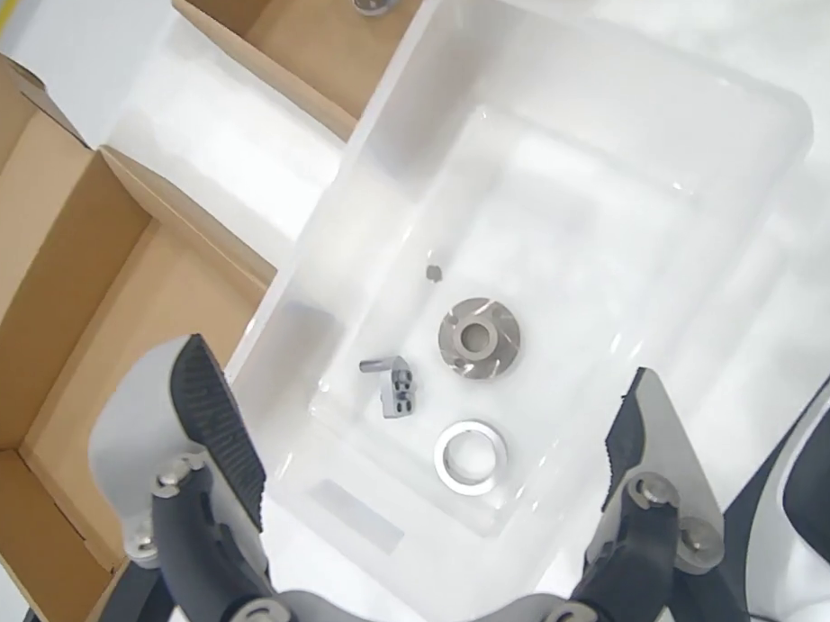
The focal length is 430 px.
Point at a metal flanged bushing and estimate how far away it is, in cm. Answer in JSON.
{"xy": [478, 339], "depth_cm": 29.2}
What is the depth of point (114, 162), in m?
0.327
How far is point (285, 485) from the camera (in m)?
0.334
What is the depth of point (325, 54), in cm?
34.8
